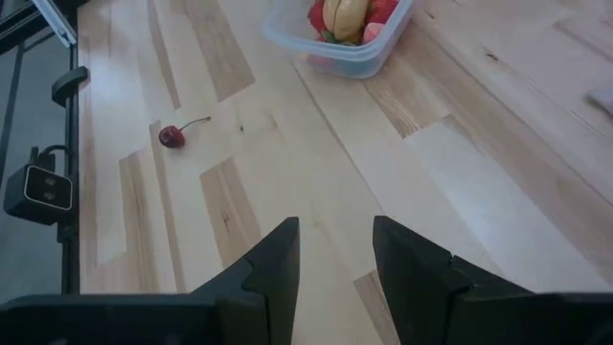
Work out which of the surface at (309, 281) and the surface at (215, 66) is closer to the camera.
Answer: The surface at (309, 281).
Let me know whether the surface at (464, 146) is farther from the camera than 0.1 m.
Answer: Yes.
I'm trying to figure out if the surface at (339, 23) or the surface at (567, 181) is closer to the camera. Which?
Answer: The surface at (567, 181).
